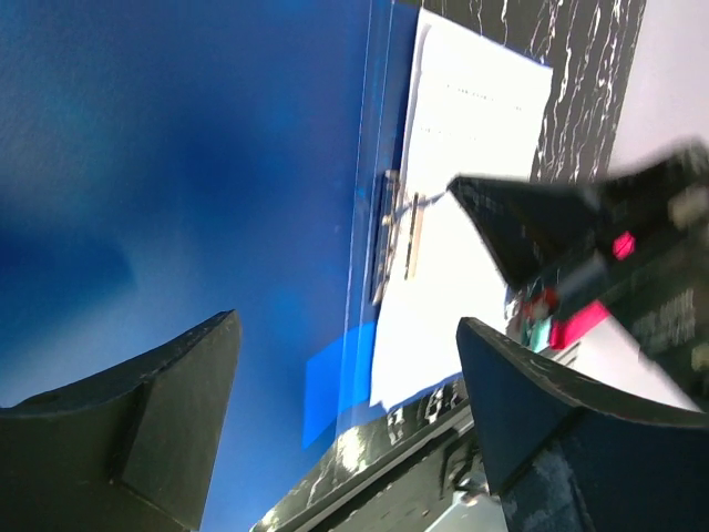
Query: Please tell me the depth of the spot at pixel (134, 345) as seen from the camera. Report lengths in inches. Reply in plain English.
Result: 8.5 inches from the camera.
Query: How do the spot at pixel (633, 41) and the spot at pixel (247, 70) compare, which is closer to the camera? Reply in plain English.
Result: Going with the spot at pixel (247, 70).
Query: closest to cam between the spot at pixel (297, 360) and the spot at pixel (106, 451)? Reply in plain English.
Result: The nearer one is the spot at pixel (106, 451).
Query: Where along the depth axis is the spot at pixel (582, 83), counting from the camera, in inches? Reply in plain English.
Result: Roughly 19.3 inches from the viewpoint.
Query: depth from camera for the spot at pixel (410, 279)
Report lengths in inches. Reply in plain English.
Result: Somewhere near 13.9 inches.
